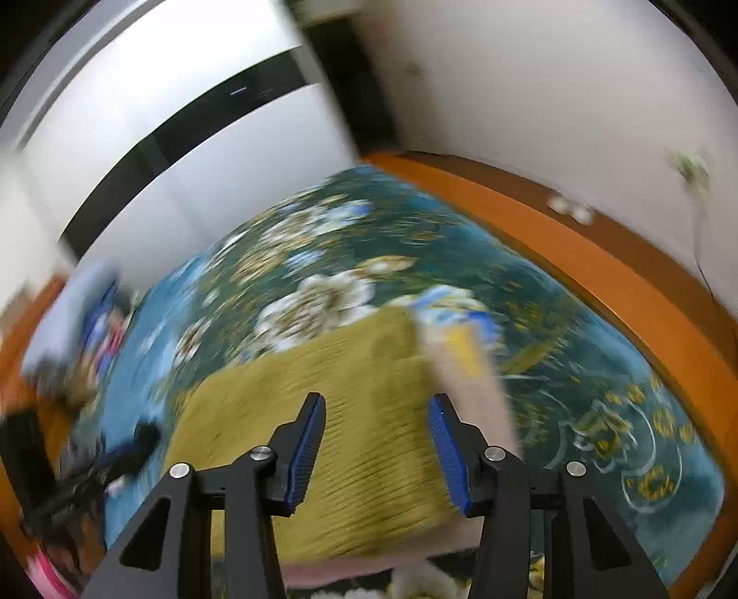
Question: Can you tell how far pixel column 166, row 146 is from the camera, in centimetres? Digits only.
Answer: 126

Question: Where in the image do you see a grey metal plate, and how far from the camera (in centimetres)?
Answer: grey metal plate not visible

